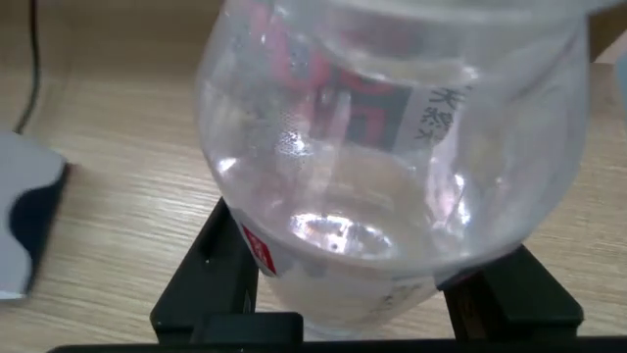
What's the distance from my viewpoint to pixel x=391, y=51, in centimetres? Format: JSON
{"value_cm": 24.9}

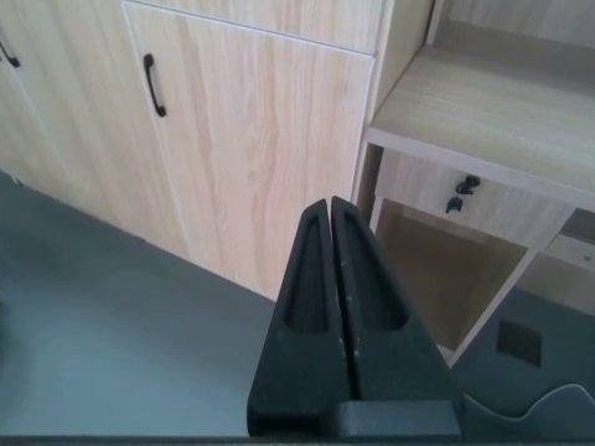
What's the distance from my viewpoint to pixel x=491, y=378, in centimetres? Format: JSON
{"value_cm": 98.5}

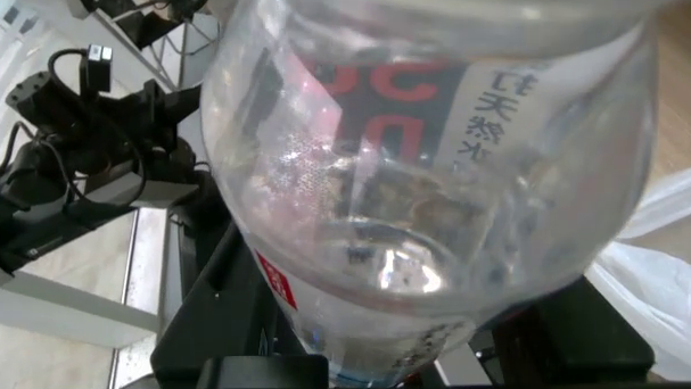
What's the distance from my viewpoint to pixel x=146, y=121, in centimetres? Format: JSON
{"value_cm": 47.7}

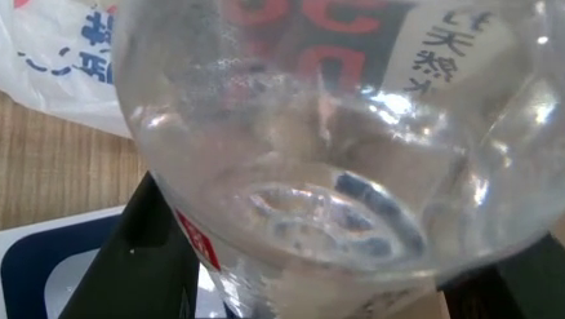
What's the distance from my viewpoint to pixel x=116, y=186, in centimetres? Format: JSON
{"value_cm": 23.9}

